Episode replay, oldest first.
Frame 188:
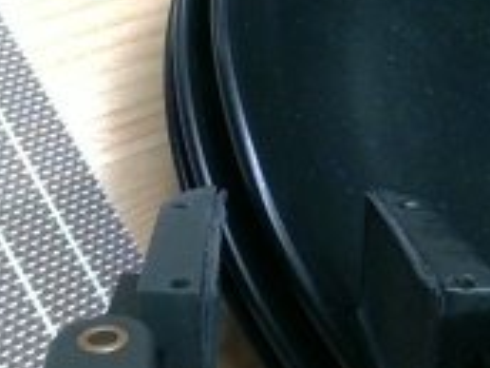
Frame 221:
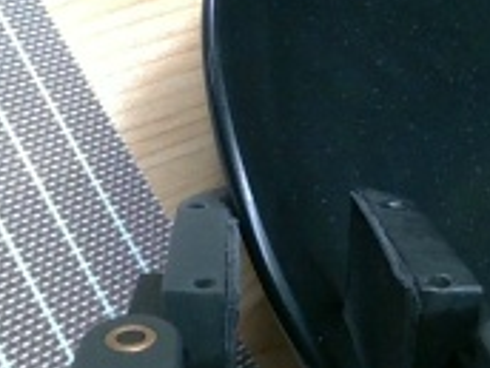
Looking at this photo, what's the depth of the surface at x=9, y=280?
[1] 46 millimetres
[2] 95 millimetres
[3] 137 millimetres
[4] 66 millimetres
3
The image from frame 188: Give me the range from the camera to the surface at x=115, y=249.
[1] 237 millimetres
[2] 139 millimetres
2
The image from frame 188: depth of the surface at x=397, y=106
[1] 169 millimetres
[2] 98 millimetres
1
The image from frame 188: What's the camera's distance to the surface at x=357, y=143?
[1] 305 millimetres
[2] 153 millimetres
2
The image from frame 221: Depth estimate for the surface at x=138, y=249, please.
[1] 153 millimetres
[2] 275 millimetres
1
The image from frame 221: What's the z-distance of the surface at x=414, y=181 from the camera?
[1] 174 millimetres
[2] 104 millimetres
1
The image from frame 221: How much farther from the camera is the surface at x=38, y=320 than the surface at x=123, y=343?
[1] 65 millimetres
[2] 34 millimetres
1
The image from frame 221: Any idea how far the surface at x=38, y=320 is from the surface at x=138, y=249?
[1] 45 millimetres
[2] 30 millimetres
2
